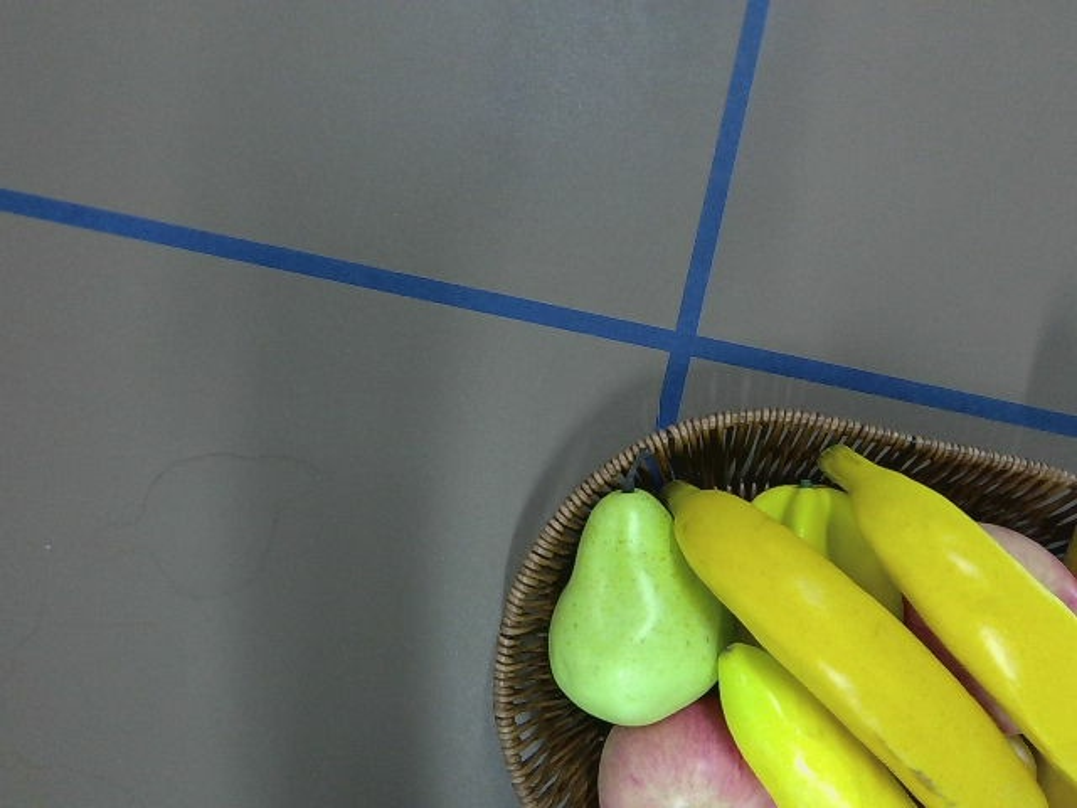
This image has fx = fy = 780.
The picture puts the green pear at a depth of 291 mm.
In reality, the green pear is 65 mm wide.
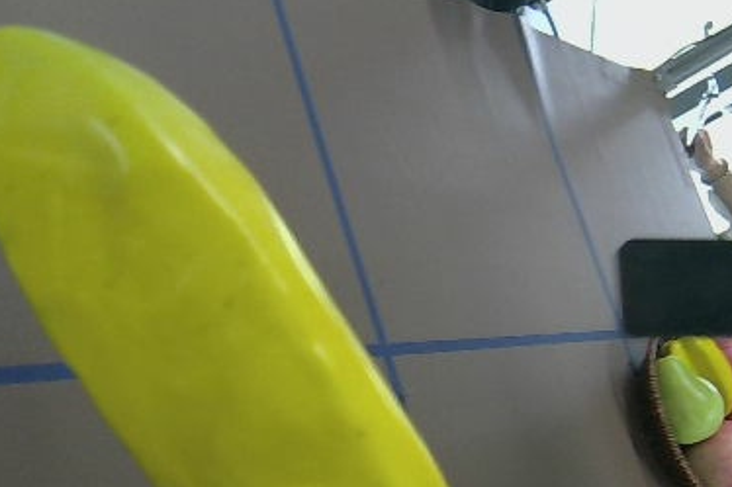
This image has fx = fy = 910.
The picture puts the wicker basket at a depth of 943 mm.
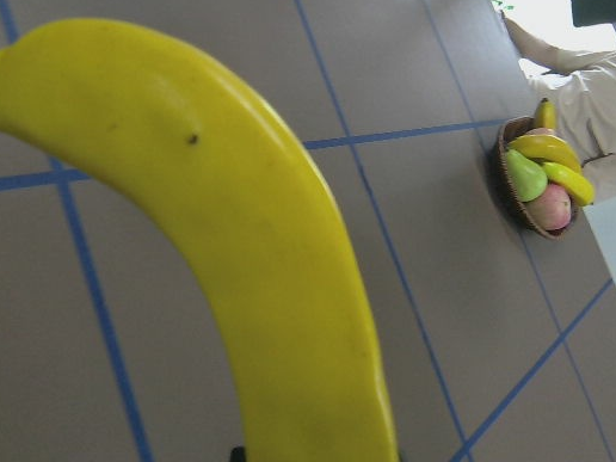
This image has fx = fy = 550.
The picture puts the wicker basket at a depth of 1052 mm.
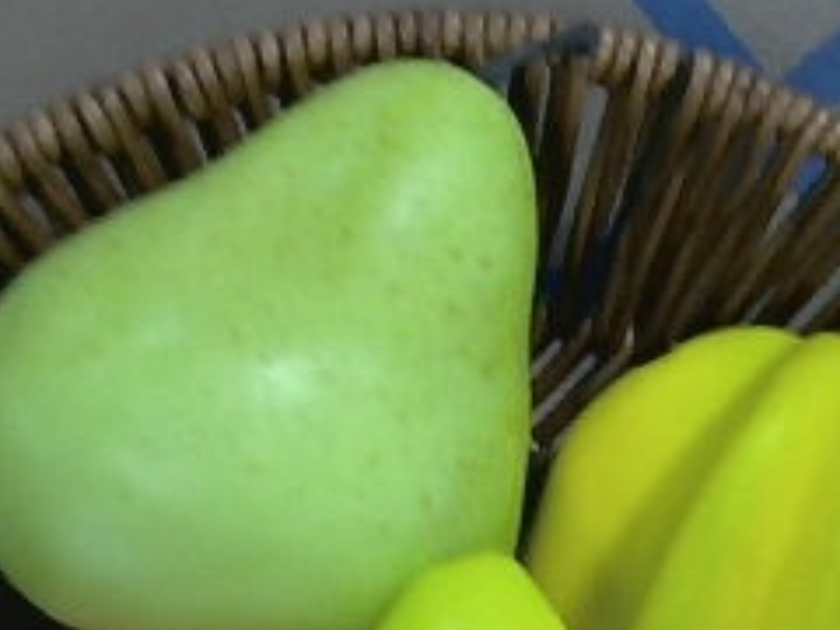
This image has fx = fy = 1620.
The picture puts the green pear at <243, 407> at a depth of 197 mm.
